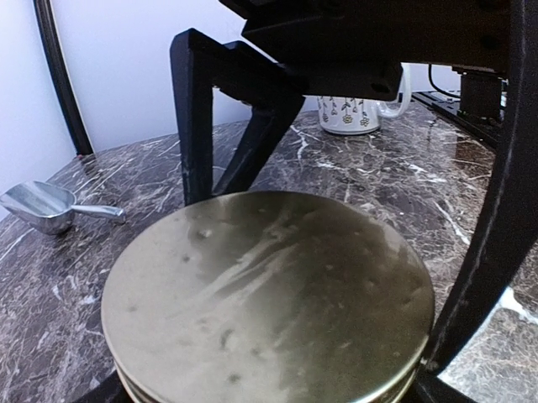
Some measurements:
What forward advance puts the fingertips level with the metal scoop in centimetres?
17
fingers to the round gold lid how far
In centimetres, please.
4
I'm aiming for the metal scoop: left or right from here?
left
